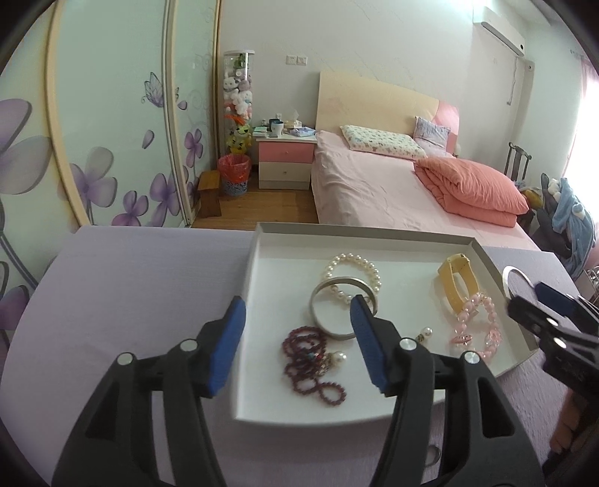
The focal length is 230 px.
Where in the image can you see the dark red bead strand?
(312,360)

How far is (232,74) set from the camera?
1.37m

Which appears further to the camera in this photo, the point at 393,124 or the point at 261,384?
the point at 393,124

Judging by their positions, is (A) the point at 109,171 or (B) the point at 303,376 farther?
(A) the point at 109,171

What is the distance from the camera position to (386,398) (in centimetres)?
15.0

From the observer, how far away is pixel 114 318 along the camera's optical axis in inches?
6.99

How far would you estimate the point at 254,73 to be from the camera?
60.33 inches

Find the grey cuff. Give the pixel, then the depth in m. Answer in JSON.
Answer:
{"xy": [342, 309], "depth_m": 0.219}

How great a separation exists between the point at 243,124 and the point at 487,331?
196.7 centimetres

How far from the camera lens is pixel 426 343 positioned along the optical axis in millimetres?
190

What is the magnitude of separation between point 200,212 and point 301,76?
1.41m

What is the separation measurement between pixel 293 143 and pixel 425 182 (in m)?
1.00

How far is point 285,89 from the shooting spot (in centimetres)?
164.8

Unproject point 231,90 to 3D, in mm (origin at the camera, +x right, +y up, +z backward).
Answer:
(-521, 1205, -1451)

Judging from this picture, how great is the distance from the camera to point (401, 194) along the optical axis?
1110 mm

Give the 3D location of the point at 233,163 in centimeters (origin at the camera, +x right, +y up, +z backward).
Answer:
(-54.3, 67.6, -177.2)

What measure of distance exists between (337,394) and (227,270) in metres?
0.17

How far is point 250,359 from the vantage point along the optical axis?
0.17m

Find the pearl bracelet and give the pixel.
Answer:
(353,275)

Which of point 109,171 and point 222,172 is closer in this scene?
point 109,171
